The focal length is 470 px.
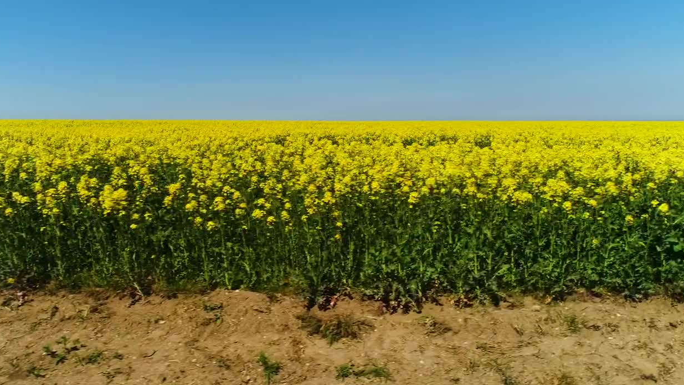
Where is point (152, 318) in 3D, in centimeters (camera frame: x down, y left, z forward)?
(135, 204, 501)

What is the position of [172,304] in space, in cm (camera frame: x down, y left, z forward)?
(125, 190, 522)

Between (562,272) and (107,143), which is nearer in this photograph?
(562,272)

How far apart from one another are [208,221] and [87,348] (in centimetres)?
196

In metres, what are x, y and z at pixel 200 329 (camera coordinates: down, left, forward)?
(1.41, 1.45, 4.77)

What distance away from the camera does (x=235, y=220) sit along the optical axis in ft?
19.4

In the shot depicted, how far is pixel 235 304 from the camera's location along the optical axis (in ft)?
16.8

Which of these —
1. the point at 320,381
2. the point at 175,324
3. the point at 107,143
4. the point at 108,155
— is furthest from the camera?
the point at 107,143

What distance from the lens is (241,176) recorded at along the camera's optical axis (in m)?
7.62

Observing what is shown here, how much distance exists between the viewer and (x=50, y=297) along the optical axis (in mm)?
5511

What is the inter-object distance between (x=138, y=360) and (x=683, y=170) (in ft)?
23.5

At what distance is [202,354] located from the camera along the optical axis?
4.39 metres

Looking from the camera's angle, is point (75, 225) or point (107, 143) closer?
point (75, 225)

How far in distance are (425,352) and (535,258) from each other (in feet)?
6.15

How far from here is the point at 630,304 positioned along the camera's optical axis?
16.4 feet

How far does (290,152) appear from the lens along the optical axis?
12101 millimetres

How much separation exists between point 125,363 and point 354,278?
2.44 meters

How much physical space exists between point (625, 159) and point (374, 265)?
6769mm

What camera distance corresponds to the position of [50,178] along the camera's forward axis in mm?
7361

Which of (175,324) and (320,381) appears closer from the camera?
(320,381)

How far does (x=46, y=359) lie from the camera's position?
14.4ft

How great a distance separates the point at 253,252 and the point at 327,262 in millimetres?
896

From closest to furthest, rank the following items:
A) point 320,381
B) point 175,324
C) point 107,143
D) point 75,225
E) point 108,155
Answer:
1. point 320,381
2. point 175,324
3. point 75,225
4. point 108,155
5. point 107,143
